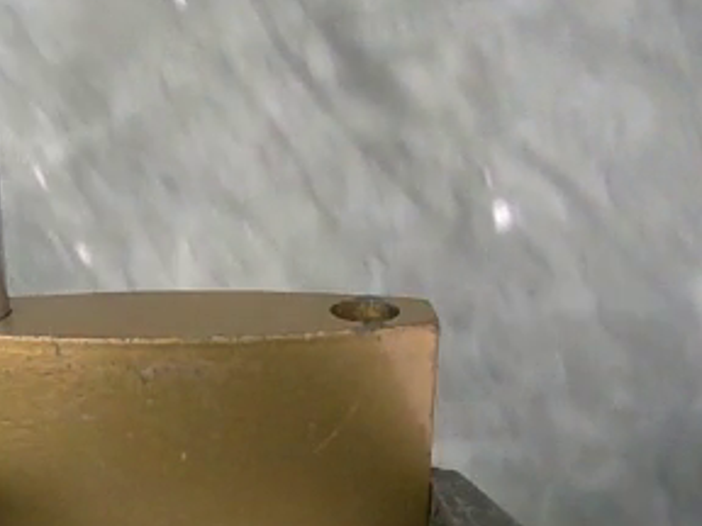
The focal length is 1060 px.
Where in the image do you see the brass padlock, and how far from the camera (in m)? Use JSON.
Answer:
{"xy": [171, 488], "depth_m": 0.128}

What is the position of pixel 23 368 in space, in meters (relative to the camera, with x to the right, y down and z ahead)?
(-0.040, 0.013, 0.123)

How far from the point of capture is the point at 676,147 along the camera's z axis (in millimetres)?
222

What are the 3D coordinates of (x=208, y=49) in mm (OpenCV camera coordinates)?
(-29, -42, 215)

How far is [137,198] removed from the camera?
22.1 centimetres

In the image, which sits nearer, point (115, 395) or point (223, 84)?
point (115, 395)

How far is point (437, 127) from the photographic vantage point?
0.220 m

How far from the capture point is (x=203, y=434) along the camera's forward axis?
4.98 inches

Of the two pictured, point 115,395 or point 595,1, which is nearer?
point 115,395

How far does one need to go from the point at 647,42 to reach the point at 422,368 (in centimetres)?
11.4

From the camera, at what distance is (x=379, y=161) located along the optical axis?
22.1 cm

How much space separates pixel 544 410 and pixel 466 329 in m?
0.025

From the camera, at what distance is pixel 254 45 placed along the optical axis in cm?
21.5

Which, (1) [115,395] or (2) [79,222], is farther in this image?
(2) [79,222]

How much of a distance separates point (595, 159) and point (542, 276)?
0.026 metres

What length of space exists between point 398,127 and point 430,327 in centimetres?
9.6

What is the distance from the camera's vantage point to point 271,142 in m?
0.219

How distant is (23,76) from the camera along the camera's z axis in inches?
8.47
